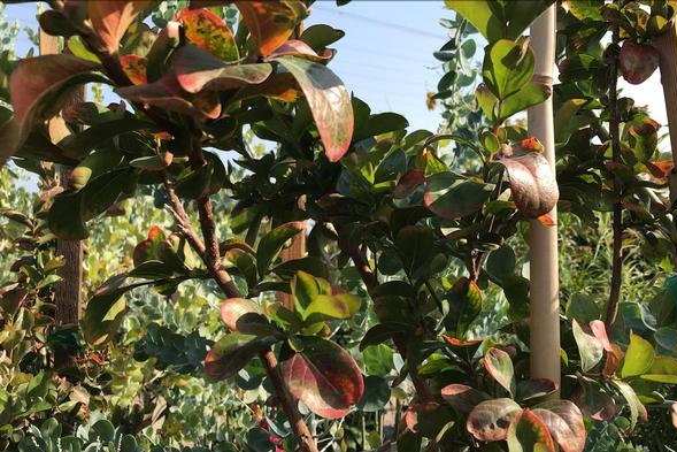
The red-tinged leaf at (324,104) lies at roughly 717 mm from the camera.
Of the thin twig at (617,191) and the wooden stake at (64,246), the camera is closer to the thin twig.
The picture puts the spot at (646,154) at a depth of 941 mm.
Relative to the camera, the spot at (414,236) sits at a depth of 871 mm.
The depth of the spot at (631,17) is 944 mm.
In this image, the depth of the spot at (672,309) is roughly 964 mm.
